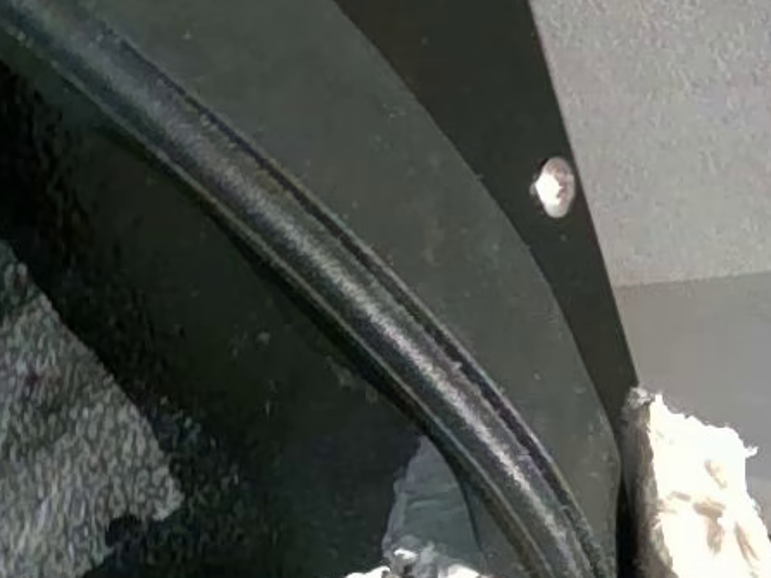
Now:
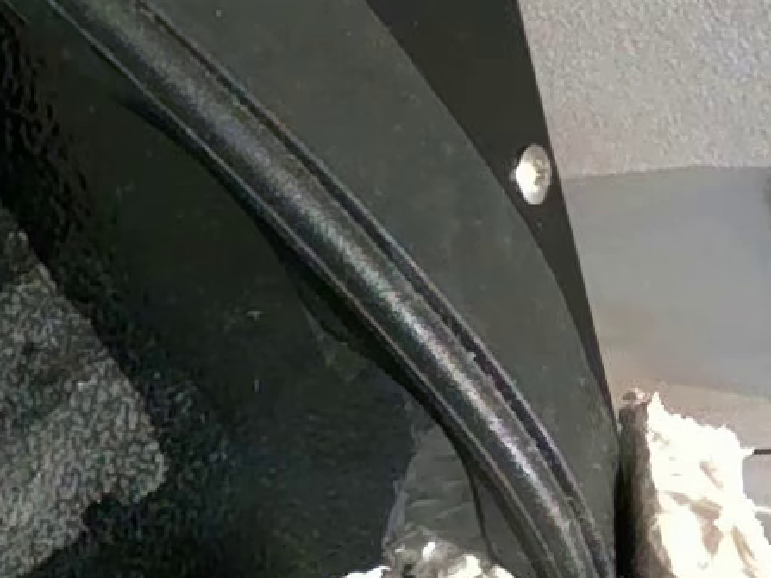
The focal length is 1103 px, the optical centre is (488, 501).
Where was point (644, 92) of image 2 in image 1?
[727, 207]
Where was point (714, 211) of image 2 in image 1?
out of view
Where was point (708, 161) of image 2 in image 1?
out of view
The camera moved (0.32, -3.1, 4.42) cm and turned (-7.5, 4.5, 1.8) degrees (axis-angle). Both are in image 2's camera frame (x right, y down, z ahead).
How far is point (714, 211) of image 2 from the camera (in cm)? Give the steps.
Same point in image 1: out of view, so can't triangulate
Depth by eye ~ 35.5 cm
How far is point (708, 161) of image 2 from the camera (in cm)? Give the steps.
Same point in image 1: out of view, so can't triangulate
Depth by eye ~ 33.2 cm
